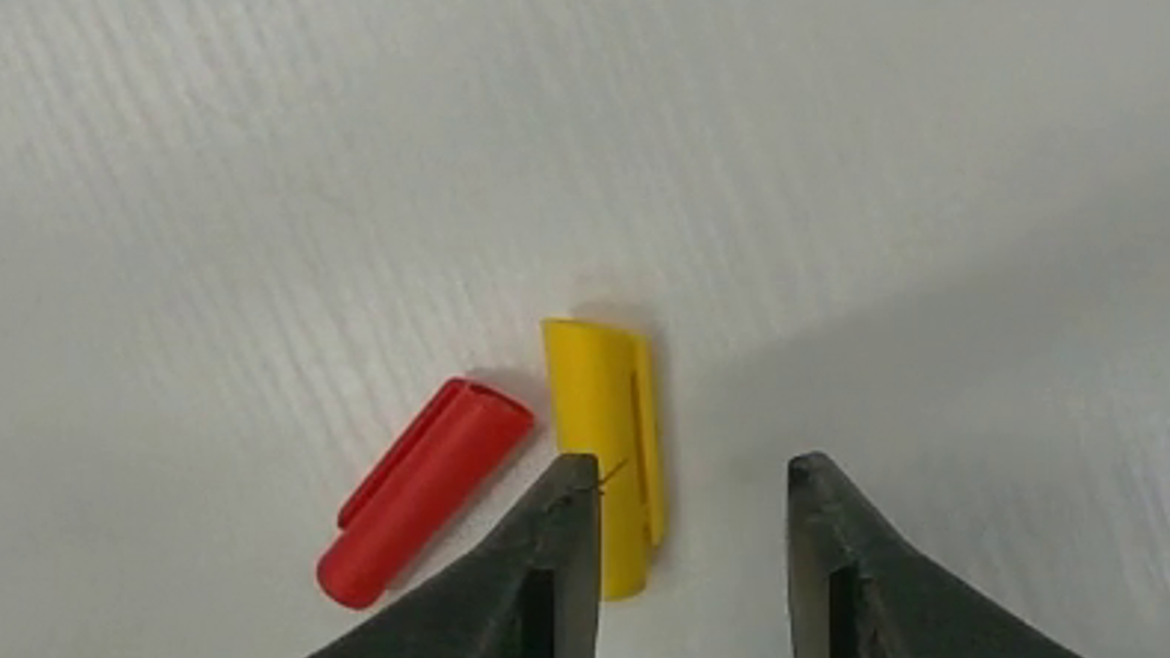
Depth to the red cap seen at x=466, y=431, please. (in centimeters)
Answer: Looks like 16.9 centimeters.
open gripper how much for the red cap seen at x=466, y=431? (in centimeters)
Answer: Roughly 1.4 centimeters.
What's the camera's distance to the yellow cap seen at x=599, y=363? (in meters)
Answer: About 0.165 meters from the camera.
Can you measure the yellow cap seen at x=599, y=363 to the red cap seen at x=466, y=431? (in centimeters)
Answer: Looks like 2.2 centimeters.
